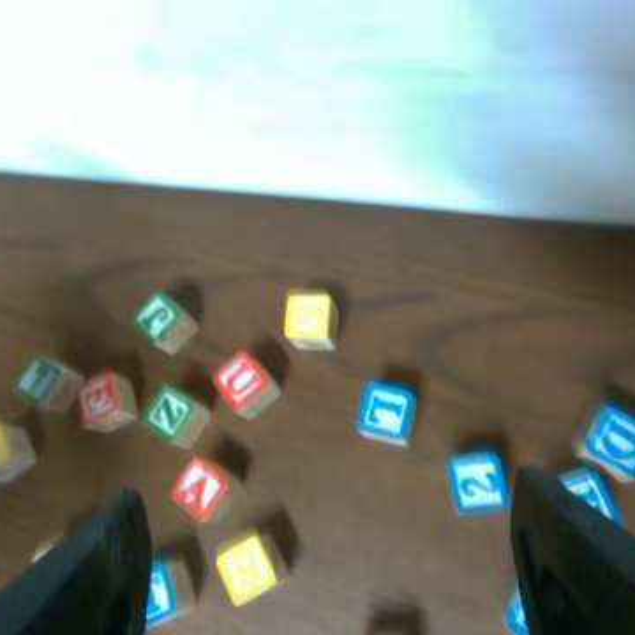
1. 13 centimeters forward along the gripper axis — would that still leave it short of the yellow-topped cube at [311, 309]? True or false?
true
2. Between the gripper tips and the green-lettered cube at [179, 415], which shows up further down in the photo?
The gripper tips.
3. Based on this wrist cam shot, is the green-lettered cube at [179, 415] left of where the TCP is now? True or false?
true
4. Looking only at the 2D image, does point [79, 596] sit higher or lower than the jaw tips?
Lower.
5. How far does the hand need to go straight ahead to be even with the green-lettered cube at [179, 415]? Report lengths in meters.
0.250 meters.
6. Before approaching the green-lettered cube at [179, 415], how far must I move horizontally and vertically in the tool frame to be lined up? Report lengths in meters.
0.091 meters to the left, 0.150 meters down.
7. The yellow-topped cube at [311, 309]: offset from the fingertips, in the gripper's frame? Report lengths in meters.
0.002 meters to the left, 0.086 meters down, 0.282 meters forward.
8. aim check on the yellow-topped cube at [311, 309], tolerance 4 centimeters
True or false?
false
